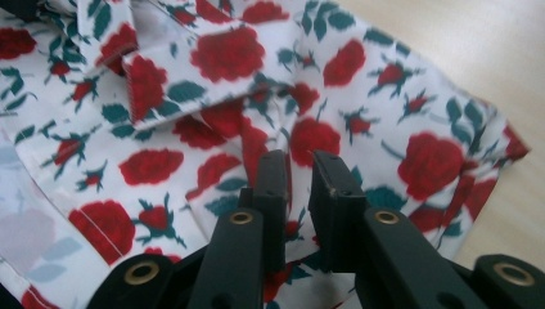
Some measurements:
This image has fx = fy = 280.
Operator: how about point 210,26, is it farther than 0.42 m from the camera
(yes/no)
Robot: No.
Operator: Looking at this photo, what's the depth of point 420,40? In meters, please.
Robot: 0.220 m from the camera.
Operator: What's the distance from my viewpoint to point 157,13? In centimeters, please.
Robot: Roughly 17.1 cm.
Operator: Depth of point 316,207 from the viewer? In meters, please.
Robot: About 0.100 m from the camera.
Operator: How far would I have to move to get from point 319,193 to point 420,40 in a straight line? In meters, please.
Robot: I get 0.191 m.
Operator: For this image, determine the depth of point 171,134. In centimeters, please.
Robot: Around 16.8 cm.
